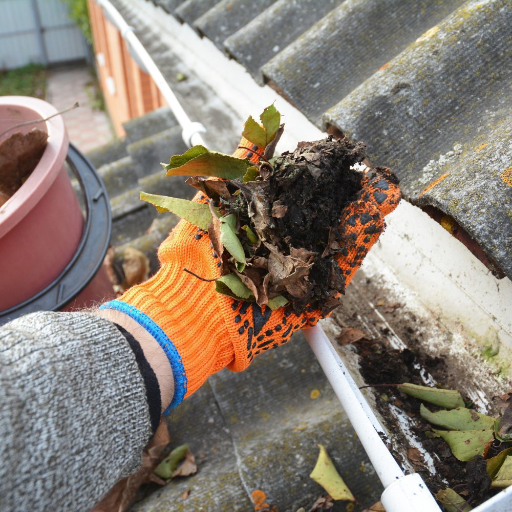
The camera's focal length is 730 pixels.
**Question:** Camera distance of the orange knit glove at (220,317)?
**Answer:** Estimated at 52.7 cm.

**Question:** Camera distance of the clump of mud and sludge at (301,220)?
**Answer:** Estimated at 50.1 cm.

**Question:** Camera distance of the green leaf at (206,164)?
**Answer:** Estimated at 53.9 cm.

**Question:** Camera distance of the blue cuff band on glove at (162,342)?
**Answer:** Estimated at 52.3 cm.

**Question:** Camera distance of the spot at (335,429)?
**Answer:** Estimated at 57.8 cm.

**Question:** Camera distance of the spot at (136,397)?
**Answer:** Estimated at 47.0 cm.

